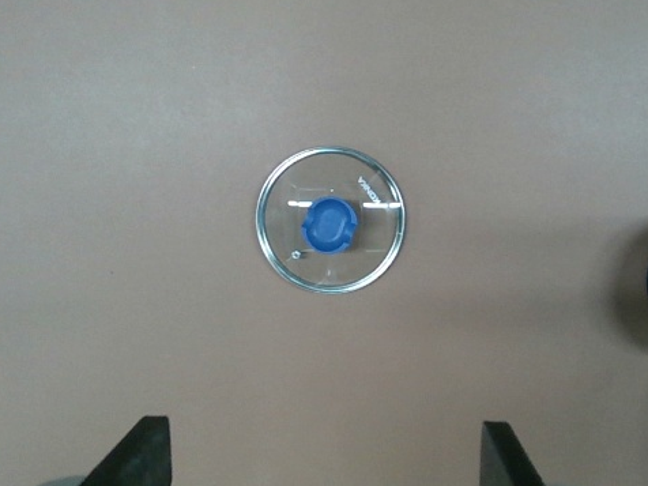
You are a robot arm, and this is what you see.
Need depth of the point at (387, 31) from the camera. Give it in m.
Approximately 0.589 m.
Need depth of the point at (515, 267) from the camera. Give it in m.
Approximately 0.618 m.
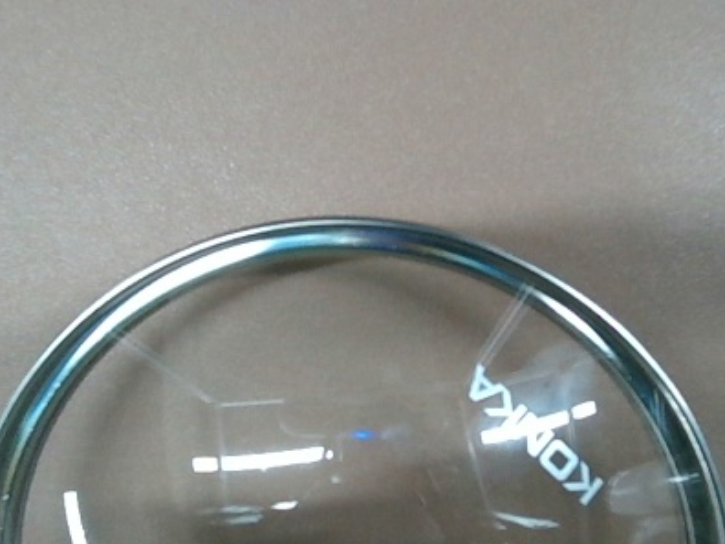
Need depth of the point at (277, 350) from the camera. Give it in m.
Approximately 0.169 m.
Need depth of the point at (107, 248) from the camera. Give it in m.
Approximately 0.184 m.
